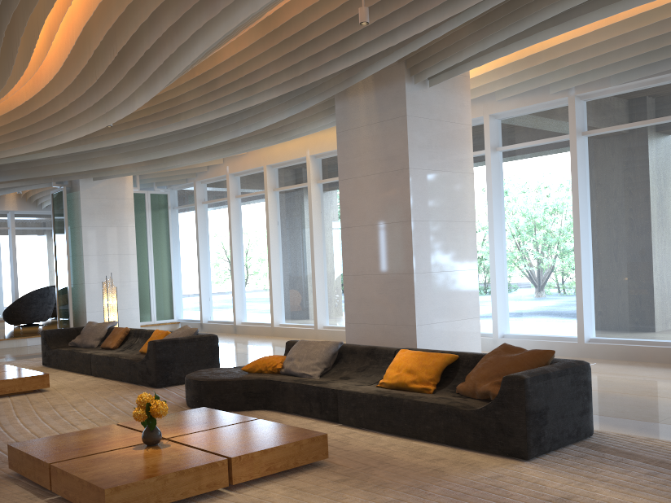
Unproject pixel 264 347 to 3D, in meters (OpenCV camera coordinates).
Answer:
(-1.26, 1.70, 12.67)

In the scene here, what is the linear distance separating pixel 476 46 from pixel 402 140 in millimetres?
1548

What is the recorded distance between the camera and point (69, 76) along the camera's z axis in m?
9.22

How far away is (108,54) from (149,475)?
5.57m

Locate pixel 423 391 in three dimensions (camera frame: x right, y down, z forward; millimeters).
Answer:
(722, 1142, 5862)

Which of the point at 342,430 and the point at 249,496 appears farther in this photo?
the point at 342,430

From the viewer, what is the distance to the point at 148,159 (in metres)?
13.4

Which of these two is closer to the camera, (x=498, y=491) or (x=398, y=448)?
(x=498, y=491)

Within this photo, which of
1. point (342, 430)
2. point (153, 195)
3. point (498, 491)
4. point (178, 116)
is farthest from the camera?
point (153, 195)

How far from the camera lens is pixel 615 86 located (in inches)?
366

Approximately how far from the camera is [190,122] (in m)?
10.5

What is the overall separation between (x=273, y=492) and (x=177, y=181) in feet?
44.8

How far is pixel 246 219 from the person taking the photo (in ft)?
51.6

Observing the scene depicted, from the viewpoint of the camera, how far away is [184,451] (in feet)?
15.1

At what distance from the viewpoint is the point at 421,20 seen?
6.73 m

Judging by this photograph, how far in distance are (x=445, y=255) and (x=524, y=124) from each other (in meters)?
2.78

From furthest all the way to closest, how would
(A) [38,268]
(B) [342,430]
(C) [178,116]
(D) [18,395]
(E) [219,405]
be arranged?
(A) [38,268], (C) [178,116], (D) [18,395], (E) [219,405], (B) [342,430]

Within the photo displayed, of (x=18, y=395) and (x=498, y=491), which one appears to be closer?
(x=498, y=491)

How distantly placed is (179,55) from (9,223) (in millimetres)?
16597

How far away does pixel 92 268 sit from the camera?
15.8m

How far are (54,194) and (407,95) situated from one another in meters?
10.6

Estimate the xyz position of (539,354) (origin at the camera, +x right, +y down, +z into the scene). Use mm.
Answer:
(1529, 773, 5386)

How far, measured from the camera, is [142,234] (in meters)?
17.2
